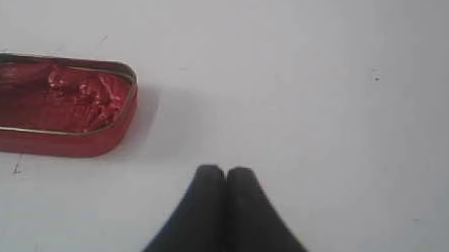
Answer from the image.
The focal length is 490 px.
**To get my fingers lined up with the ink tin at x=37, y=104, which way and how far do I move sideways?
a: 13.2 centimetres to the left b: 13.2 centimetres to the right**
a

**Still short of the ink tin at x=37, y=104 after the jaws advance 45 centimetres straight ahead?
a: Yes b: No**
b

